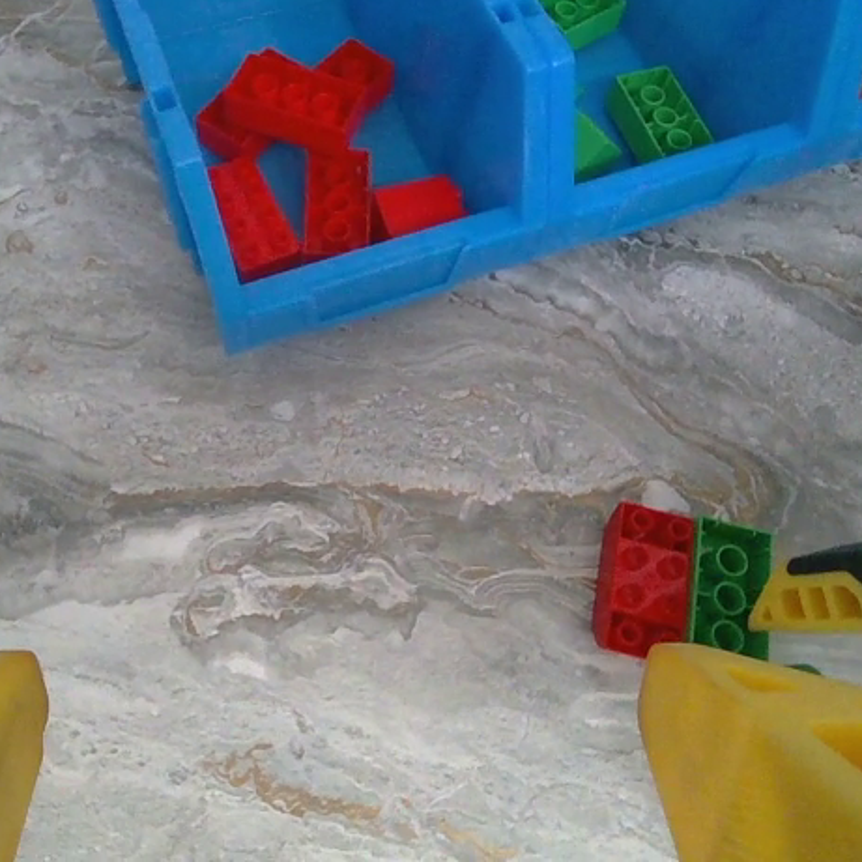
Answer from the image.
To reach the green brick at pixel (649, 105) in this image, which way should the red lego at pixel (646, 571) go vertically?
(1) up (2) down
1
If the red lego at pixel (646, 571) were slid to the blue tray at pixel (765, 43), which way would it move in the image, down or up?
(1) up (2) down
1
